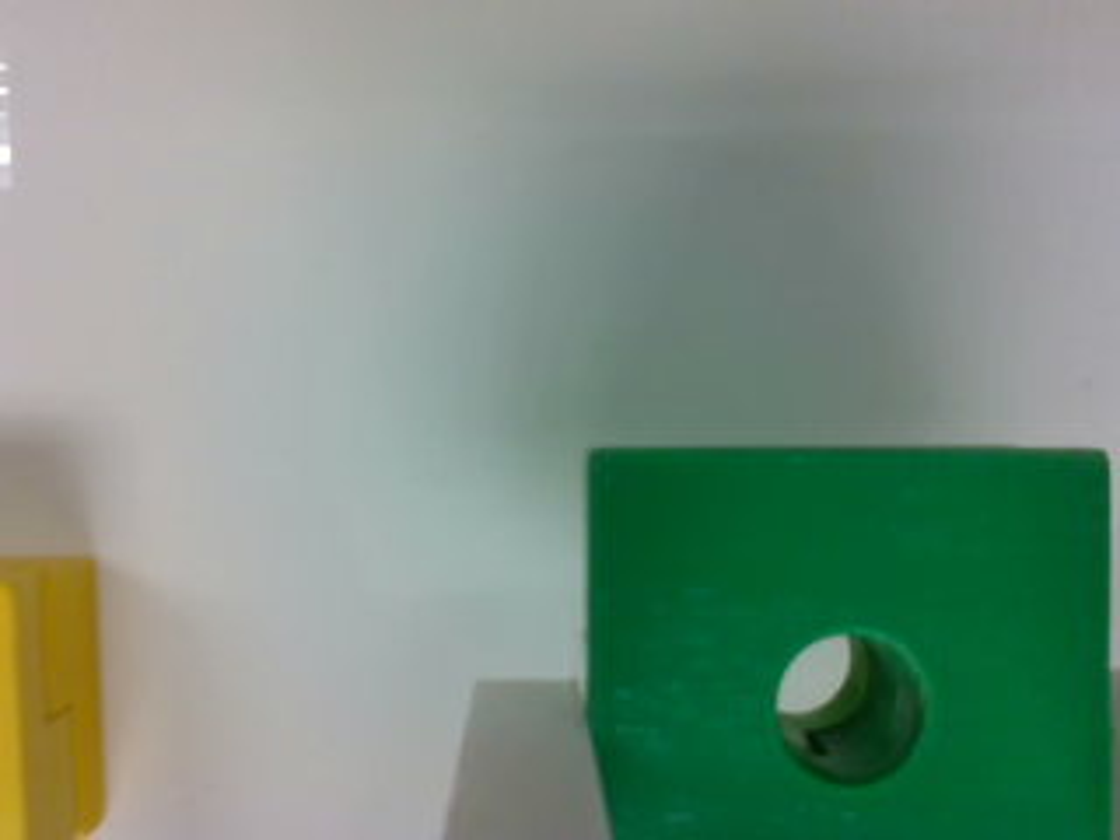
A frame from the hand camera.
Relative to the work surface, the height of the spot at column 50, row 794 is 2 centimeters.
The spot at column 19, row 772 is 3 centimeters above the work surface.
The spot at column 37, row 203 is 0 centimeters above the work surface.
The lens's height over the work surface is 20 centimeters.
